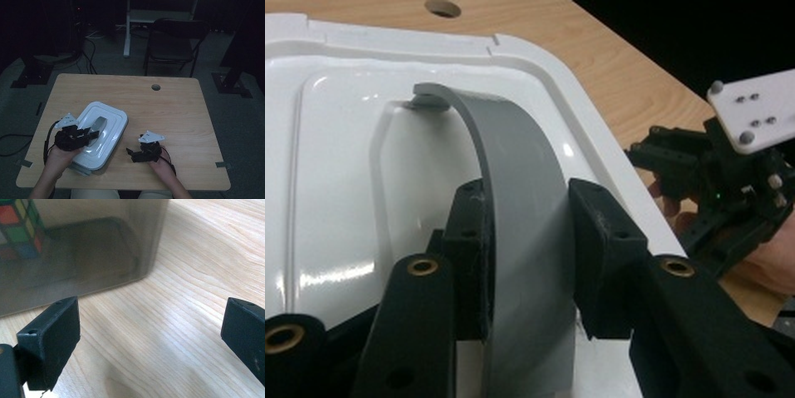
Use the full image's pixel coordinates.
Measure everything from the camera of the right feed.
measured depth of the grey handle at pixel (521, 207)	9.0 cm
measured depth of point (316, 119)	15.7 cm
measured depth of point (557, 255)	9.1 cm
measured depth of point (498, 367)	7.8 cm
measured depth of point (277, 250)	10.5 cm
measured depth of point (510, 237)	8.5 cm
